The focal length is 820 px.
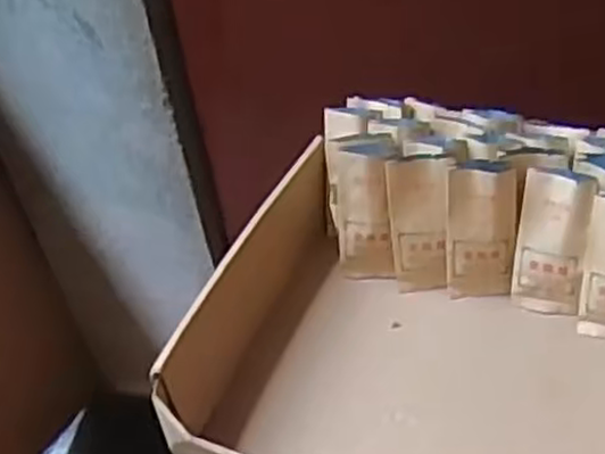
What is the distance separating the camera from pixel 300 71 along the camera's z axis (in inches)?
33.55

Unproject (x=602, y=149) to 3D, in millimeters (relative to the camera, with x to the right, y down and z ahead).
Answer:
(216, -56, 576)

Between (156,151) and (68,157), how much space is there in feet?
0.403

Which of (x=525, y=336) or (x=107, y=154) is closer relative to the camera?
(x=525, y=336)

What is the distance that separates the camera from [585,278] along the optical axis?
56.7 centimetres

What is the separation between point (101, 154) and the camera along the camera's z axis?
2.989 ft

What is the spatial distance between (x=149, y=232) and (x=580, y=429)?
1.884 ft

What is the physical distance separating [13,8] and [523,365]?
1.930 ft

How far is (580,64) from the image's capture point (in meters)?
0.792

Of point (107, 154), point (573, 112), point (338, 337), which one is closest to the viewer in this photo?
point (338, 337)

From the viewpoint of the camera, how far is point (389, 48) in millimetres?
844

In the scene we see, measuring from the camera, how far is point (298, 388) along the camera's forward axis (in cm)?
57.5

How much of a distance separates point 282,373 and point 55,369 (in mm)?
613

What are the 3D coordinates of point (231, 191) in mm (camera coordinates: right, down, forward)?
(-78, -39, 911)

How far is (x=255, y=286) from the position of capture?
23.53 inches

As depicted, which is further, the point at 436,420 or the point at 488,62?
the point at 488,62

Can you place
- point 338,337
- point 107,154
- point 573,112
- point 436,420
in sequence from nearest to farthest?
point 436,420
point 338,337
point 573,112
point 107,154

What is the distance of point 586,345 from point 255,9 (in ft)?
1.492

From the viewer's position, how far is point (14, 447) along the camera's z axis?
106.5cm

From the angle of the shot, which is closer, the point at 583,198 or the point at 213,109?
the point at 583,198

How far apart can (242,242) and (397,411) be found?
160 mm

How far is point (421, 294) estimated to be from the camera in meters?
0.635

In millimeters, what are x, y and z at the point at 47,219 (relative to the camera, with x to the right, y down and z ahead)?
(-318, -10, 1047)
